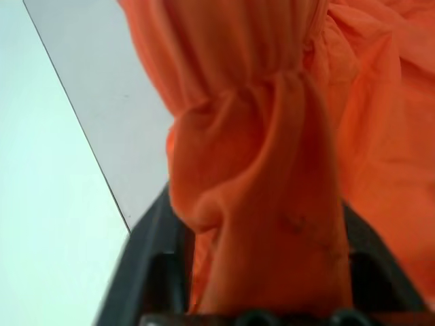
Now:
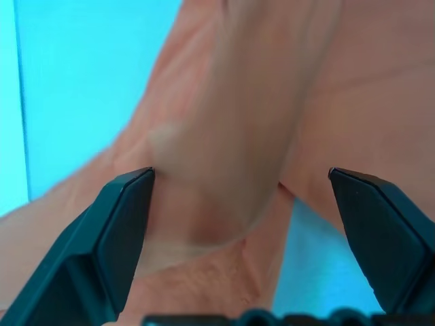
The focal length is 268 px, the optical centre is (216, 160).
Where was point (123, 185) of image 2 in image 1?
on the gripper
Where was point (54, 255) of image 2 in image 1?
on the gripper
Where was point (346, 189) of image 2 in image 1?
on the gripper
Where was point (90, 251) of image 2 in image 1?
on the gripper
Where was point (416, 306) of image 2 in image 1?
on the gripper
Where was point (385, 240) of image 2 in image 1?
on the gripper
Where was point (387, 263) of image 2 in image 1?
on the gripper
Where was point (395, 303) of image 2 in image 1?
on the gripper
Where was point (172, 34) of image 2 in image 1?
hidden
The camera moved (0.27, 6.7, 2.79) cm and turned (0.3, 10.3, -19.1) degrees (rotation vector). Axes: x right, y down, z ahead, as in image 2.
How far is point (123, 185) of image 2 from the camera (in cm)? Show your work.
Match in image 1: it moves with the camera, so can't triangulate
Depth ≈ 7.8 cm
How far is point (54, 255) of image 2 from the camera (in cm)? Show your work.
Match in image 1: it moves with the camera, so can't triangulate
Depth ≈ 5.9 cm
